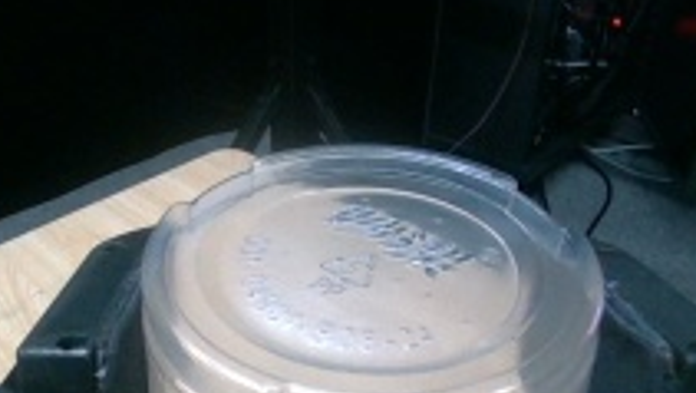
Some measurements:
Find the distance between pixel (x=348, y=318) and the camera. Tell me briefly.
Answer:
The distance from the camera to pixel (x=348, y=318) is 7.6 centimeters.
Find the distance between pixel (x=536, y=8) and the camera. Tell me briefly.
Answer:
The distance from the camera to pixel (x=536, y=8) is 145.3 centimeters.
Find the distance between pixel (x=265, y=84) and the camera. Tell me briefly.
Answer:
The distance from the camera to pixel (x=265, y=84) is 156.1 centimeters.
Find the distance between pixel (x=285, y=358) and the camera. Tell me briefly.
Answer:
The distance from the camera to pixel (x=285, y=358) is 7.0 centimeters.
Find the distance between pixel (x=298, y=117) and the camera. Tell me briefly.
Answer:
The distance from the camera to pixel (x=298, y=117) is 164.3 centimeters.
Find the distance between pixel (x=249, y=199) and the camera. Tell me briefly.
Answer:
The distance from the camera to pixel (x=249, y=199) is 9.2 centimeters.
